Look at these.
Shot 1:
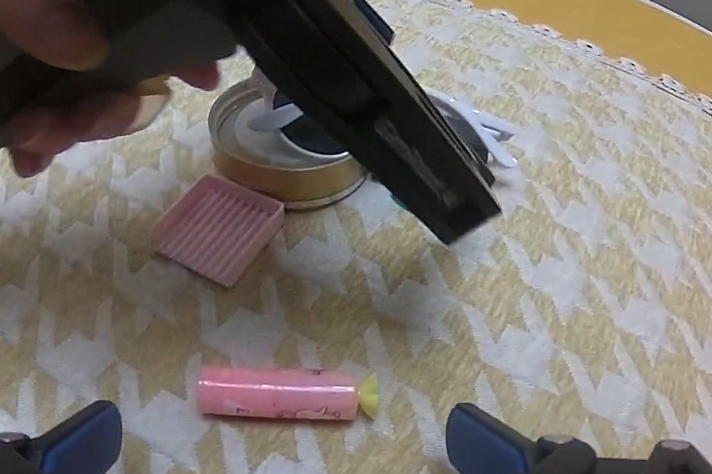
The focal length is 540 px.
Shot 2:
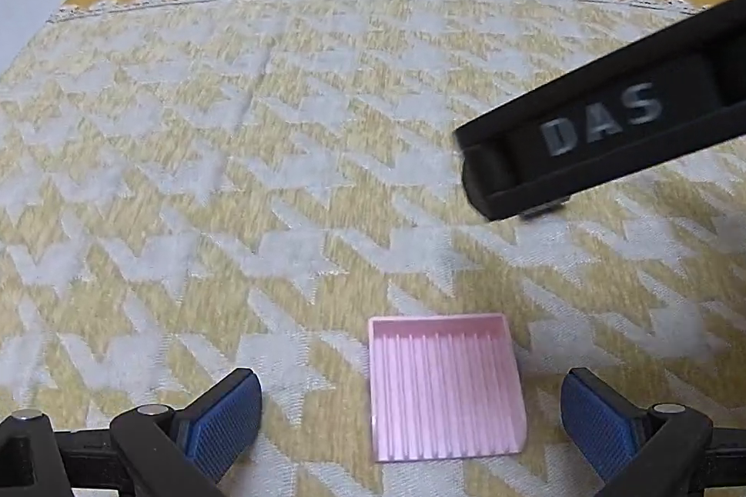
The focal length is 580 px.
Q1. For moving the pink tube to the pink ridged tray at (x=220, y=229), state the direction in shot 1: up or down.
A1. up

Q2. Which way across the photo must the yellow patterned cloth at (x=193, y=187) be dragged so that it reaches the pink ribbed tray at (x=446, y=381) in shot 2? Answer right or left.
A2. right

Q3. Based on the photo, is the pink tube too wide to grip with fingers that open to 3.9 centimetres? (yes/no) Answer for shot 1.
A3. no

